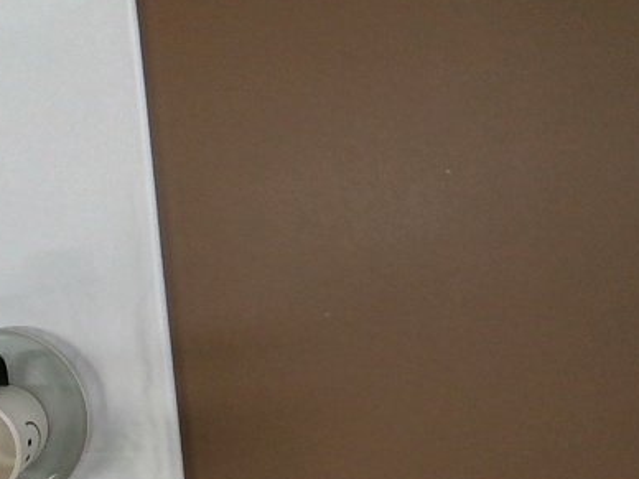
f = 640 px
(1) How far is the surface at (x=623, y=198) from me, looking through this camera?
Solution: 643 mm
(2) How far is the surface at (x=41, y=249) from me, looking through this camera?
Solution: 608 mm
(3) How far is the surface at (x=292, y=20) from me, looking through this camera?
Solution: 633 mm
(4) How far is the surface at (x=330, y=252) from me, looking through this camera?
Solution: 626 mm
